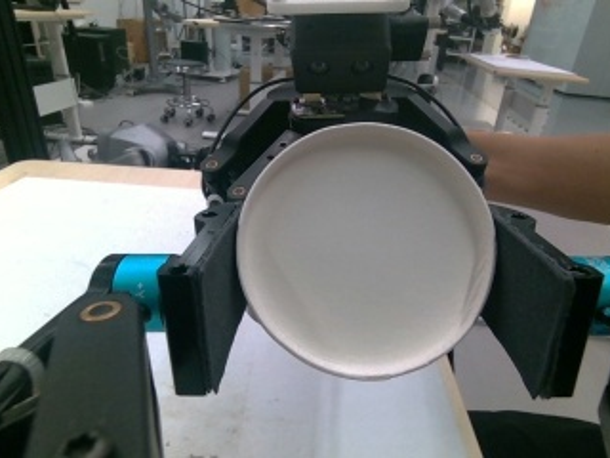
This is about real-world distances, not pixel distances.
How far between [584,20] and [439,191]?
5.613m

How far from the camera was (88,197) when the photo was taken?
0.533 metres

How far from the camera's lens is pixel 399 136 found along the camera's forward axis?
0.293 ft

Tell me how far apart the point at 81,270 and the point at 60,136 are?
2.516 meters

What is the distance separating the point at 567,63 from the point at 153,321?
567.4 cm

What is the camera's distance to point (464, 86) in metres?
4.289

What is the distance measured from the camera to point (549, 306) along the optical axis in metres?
0.070

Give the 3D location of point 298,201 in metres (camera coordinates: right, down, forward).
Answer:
(-0.001, -0.006, 0.090)

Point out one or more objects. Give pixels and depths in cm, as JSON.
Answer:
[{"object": "cup", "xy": [366, 262], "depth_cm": 8.9}]

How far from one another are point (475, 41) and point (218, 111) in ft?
8.089

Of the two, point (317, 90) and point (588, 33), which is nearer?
point (317, 90)

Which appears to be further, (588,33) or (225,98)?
(588,33)

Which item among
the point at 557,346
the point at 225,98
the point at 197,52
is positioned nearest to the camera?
the point at 557,346

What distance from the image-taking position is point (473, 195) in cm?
8.6

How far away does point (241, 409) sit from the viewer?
27.3 centimetres

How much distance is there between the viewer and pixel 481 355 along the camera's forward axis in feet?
3.911

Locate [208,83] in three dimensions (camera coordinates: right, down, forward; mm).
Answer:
(-965, -1471, 4207)

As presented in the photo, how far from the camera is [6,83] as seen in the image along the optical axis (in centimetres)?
119.4
